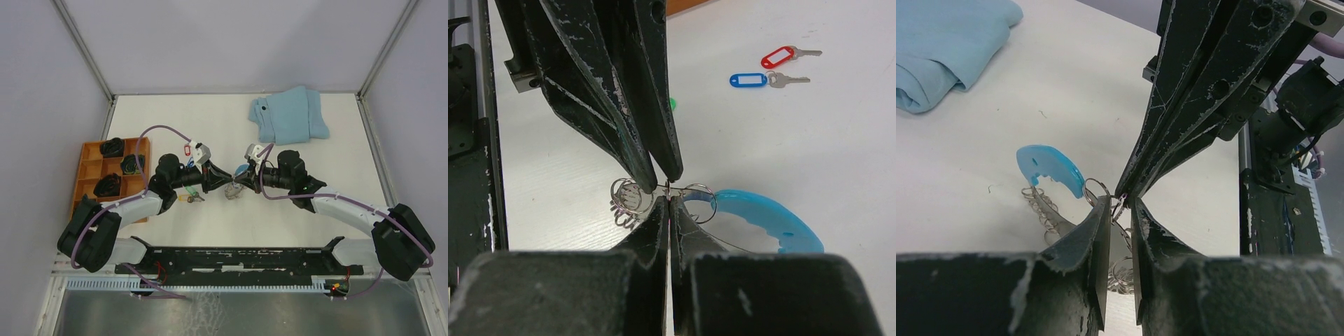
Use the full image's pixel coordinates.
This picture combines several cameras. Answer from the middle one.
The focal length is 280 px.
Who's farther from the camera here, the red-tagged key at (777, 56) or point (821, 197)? red-tagged key at (777, 56)
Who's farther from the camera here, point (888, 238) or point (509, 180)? point (509, 180)
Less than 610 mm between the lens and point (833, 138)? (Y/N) Y
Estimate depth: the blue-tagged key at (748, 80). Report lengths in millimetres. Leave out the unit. 362
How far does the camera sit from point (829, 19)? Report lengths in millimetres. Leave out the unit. 401
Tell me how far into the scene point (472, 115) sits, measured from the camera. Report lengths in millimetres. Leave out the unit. 362
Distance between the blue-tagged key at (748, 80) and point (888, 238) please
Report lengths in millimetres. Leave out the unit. 235
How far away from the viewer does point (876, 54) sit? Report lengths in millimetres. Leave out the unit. 368
